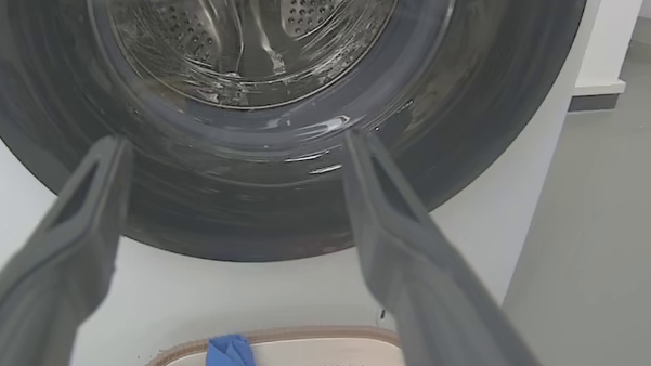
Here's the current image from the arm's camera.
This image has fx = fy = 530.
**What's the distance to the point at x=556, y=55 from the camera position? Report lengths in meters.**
~0.459 m.

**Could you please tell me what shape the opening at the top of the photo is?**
Round

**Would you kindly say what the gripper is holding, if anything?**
Nothing

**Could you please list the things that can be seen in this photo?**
A white front-loading washing machine with a metal drum, two grey gripper fingers, a blue cloth, a pale container with a tan rim, and a grey floor.

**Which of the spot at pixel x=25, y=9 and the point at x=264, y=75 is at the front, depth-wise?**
The spot at pixel x=25, y=9.

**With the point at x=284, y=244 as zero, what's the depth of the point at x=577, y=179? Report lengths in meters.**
~0.598 m.

